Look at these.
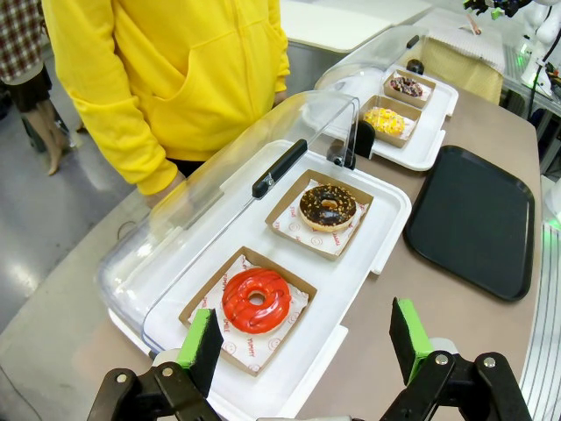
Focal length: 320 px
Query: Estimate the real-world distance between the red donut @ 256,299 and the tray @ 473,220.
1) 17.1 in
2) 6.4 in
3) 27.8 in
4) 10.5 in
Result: 1
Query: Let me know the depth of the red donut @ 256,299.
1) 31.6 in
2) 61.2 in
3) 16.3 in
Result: 3
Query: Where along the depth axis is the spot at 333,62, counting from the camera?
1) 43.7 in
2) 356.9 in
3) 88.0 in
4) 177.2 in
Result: 1
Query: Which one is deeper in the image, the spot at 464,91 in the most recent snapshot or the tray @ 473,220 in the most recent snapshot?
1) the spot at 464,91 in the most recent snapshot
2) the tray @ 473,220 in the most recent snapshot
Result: 1
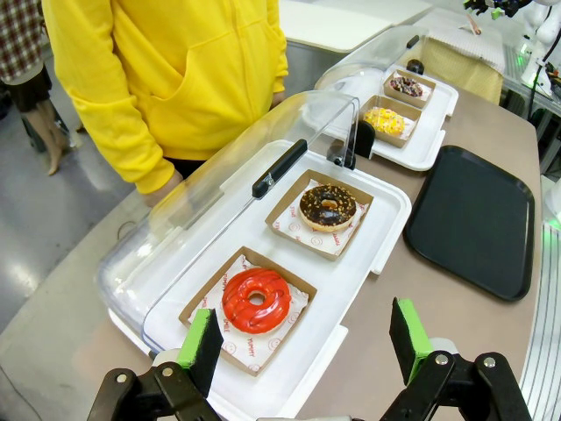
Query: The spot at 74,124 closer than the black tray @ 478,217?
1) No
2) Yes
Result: 1
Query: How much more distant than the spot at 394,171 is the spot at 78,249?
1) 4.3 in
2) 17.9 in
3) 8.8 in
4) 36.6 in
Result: 4
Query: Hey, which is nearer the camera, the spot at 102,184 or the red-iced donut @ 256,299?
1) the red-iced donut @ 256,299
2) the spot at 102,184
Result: 1
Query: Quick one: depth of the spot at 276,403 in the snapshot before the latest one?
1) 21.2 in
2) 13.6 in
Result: 2
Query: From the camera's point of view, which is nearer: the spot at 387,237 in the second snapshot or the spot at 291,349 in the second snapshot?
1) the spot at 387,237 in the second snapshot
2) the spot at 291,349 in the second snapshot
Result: 2
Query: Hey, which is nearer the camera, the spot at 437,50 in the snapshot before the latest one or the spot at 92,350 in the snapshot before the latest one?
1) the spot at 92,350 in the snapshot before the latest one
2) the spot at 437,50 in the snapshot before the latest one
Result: 1
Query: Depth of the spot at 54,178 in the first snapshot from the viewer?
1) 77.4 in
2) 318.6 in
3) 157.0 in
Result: 1
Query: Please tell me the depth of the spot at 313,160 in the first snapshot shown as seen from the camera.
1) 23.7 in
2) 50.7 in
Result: 1
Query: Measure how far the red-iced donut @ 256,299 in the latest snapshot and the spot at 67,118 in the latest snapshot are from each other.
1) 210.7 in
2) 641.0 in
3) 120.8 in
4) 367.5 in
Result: 3
